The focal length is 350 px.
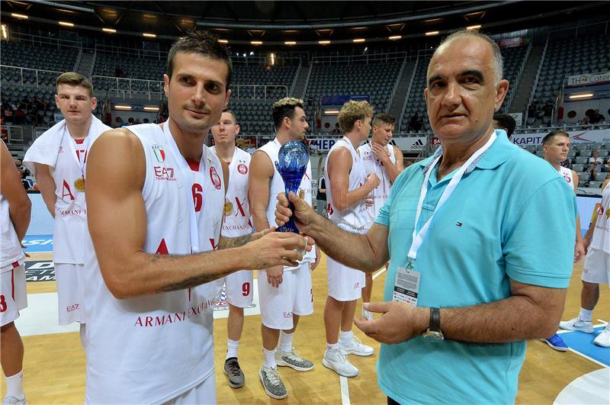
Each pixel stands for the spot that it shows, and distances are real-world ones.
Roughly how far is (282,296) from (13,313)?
181 cm

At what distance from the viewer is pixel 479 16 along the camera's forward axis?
1781cm

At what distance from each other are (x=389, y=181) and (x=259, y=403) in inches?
94.2

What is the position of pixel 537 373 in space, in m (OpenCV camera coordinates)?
(2.02, 1.48, 3.04)

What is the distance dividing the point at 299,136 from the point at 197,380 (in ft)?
6.74

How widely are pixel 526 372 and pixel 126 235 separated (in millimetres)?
3427

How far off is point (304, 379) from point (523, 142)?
11.1 m

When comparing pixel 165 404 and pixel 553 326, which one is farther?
pixel 165 404

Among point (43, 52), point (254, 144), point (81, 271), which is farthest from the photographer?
point (43, 52)

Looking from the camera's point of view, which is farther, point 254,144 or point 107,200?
point 254,144

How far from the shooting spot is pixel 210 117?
148 cm

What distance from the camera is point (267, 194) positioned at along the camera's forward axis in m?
2.72

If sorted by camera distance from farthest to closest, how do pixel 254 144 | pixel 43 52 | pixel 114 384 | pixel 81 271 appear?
pixel 43 52, pixel 254 144, pixel 81 271, pixel 114 384

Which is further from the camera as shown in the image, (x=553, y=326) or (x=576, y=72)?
(x=576, y=72)

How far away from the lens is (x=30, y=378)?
9.20ft

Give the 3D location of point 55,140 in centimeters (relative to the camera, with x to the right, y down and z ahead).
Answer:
(-192, -48, 270)

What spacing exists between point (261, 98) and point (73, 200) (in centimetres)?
1908

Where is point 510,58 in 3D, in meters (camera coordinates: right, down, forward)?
(11.61, -8.14, 19.78)

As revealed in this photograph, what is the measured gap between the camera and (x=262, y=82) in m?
23.1

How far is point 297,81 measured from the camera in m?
23.2

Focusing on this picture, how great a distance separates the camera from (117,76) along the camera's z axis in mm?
18859

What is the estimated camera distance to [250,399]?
2.66m

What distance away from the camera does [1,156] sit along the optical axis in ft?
7.18
